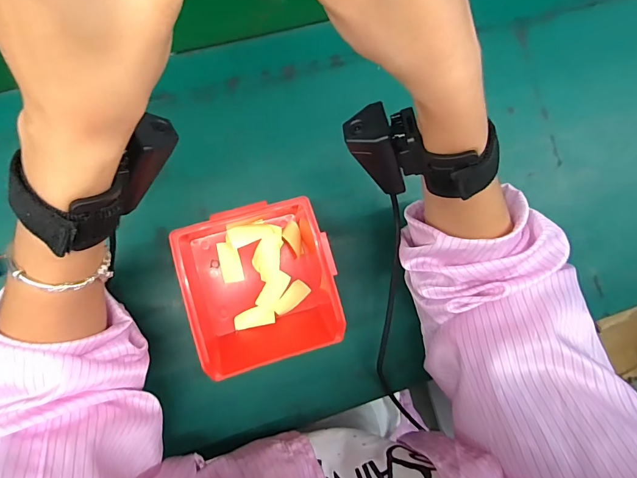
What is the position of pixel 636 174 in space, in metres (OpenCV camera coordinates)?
(0.377, -0.077, 0.476)

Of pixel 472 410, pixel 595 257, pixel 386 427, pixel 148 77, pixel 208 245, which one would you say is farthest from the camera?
pixel 386 427

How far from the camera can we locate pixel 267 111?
15.13 inches

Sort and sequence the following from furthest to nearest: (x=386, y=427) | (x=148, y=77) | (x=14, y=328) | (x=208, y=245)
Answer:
(x=386, y=427) → (x=208, y=245) → (x=14, y=328) → (x=148, y=77)

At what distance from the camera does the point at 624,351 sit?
751mm

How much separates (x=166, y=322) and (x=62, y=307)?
0.139 m

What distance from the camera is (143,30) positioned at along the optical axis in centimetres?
13.8

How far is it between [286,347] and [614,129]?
1.472ft

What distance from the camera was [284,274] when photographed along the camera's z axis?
370 mm

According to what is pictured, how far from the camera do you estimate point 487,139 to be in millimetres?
227

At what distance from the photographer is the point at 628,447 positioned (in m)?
0.227

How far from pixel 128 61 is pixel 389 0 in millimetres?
105

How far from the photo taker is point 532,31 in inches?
17.25

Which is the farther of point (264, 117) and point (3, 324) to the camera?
point (264, 117)

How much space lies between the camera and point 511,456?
249mm

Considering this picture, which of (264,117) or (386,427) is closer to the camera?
(264,117)

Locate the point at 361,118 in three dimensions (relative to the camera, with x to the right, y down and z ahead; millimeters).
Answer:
(27, -80, 254)

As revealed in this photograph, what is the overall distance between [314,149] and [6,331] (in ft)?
0.963

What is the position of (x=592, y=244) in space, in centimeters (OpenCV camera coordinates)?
(31.0, 0.7, 45.2)

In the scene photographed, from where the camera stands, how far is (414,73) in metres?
0.177

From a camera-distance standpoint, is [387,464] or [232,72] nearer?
[387,464]

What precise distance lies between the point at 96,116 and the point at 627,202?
0.570 m
